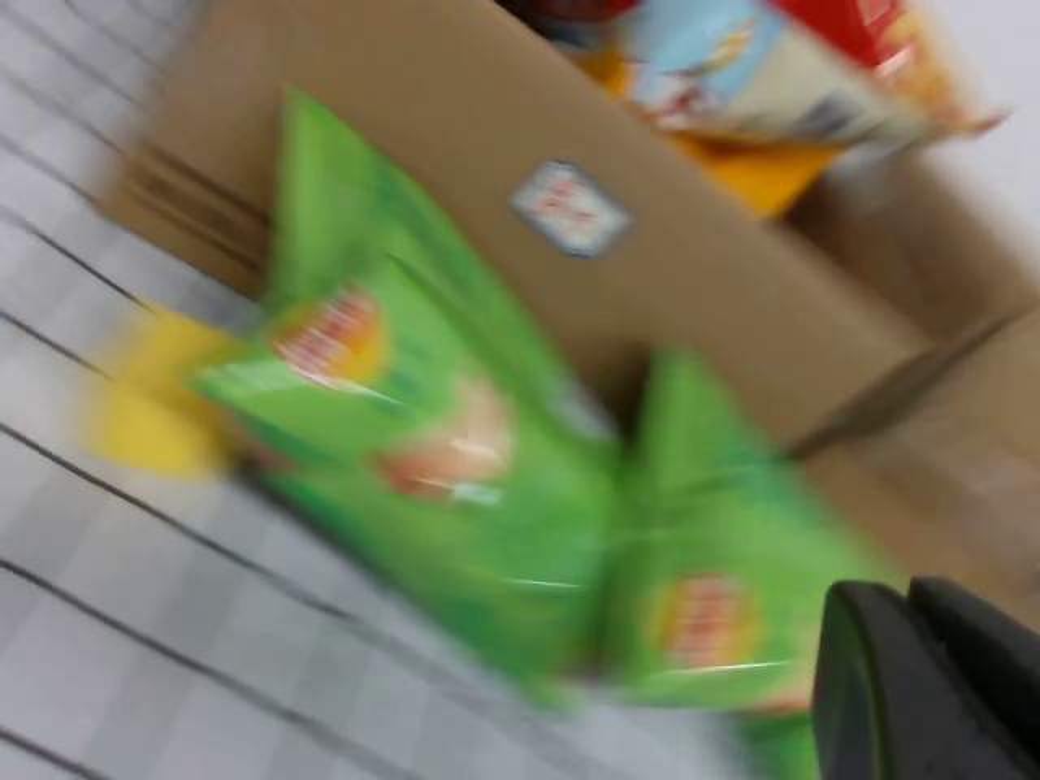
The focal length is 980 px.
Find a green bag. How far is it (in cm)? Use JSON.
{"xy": [439, 442], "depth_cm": 28.9}
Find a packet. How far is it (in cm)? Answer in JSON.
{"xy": [732, 556], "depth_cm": 35.6}
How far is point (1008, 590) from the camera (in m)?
0.559
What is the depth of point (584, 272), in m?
0.377
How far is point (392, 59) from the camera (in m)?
0.324
